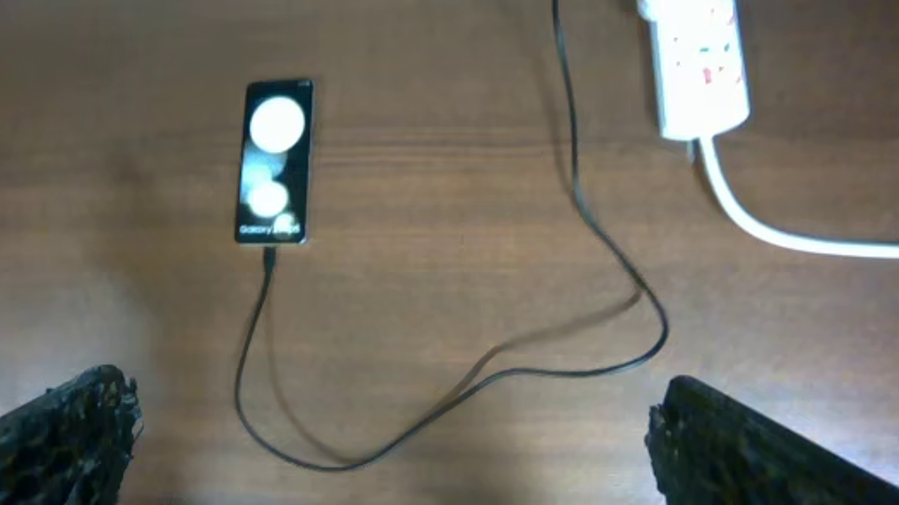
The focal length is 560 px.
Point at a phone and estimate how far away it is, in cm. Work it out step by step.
Position in the image: (276, 146)
Edges: (270, 243), (279, 81)
Apparent size = sqrt((279 - 270)^2 + (243 - 81)^2) = 162 px
Physical size ≈ 16.4 cm
Depth = focal length * physical size / apparent size = 560 * 16.4 / 162 = 56.7 cm
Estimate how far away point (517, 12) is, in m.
0.537
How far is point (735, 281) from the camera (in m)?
0.446
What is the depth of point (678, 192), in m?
0.470
